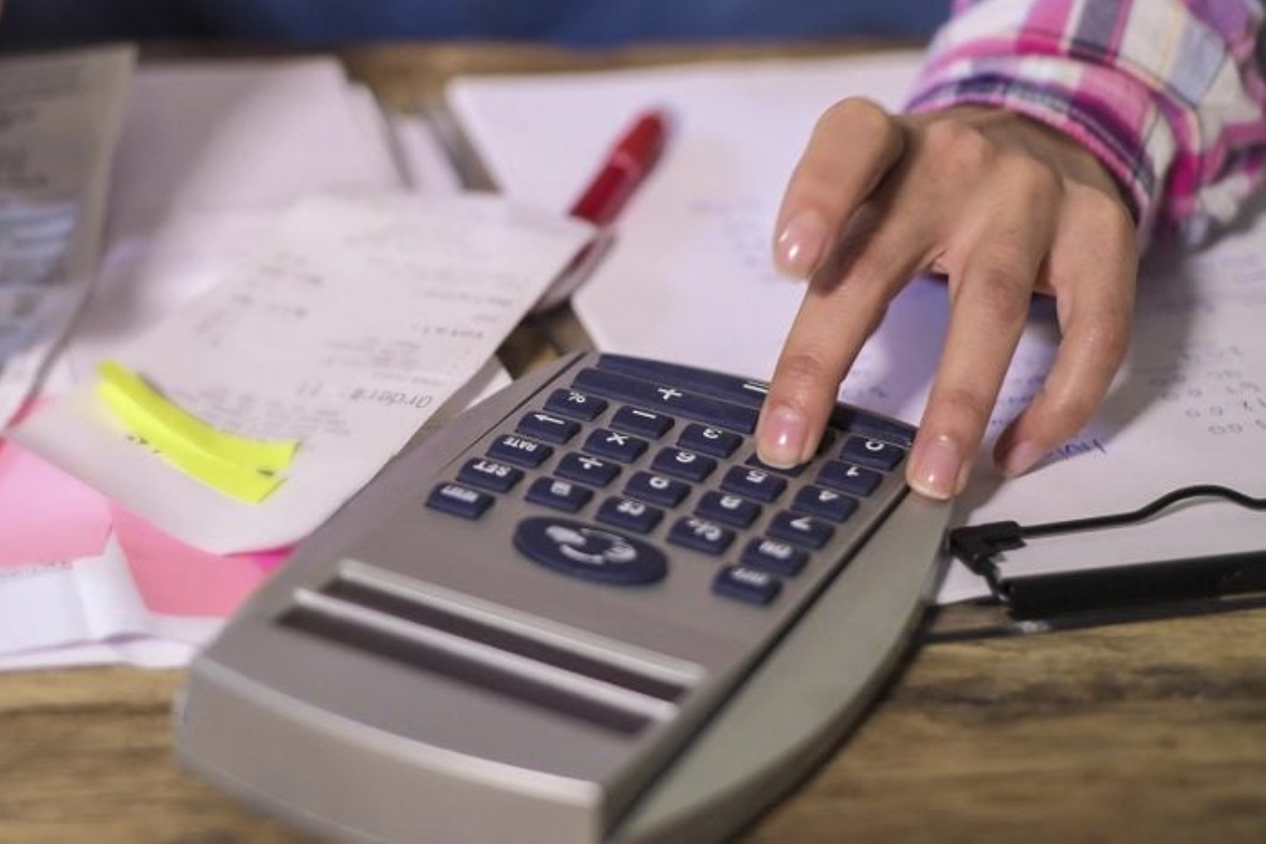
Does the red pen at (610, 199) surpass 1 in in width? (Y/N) N
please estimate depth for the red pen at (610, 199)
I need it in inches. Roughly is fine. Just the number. 33
